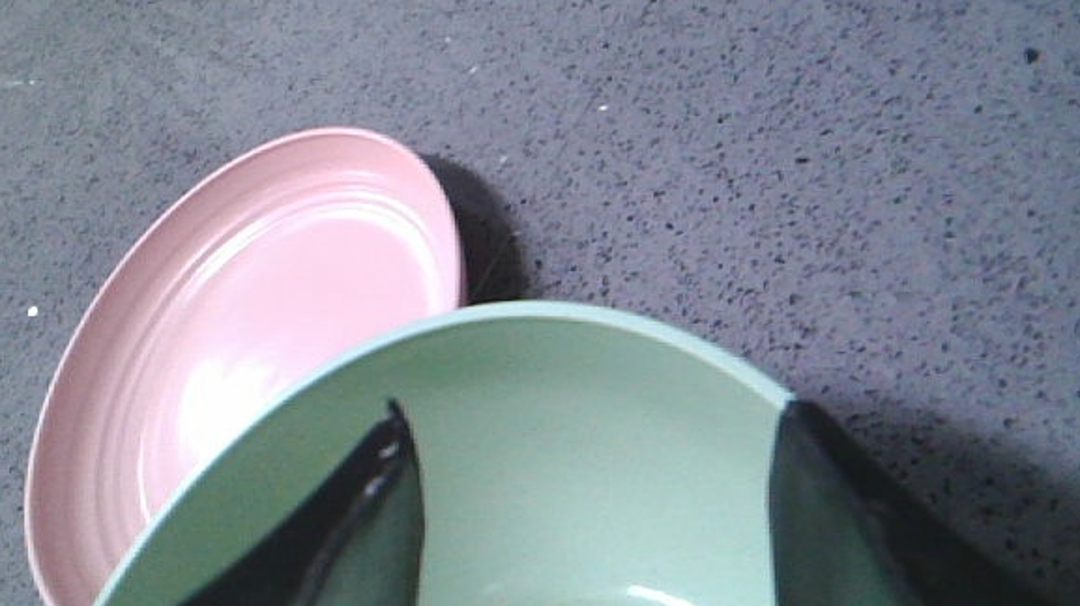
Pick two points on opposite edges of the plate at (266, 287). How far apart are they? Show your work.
True size ≈ 19.7 cm
Opposite edges: (25, 501), (424, 163)
Size in the image = √((424 - 25)² + (501 - 163)²) = 523 px
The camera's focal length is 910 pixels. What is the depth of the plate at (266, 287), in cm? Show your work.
Distance = focal length · true size / size in the image = 910 · 19.7 / 523 = 34.3 cm
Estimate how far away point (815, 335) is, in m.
0.257
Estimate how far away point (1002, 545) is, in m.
0.211
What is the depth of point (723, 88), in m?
0.318
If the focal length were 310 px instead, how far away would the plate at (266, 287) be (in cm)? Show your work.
Distance = focal length · true size / size in the image = 310 · 19.7 / 523 = 11.7 cm
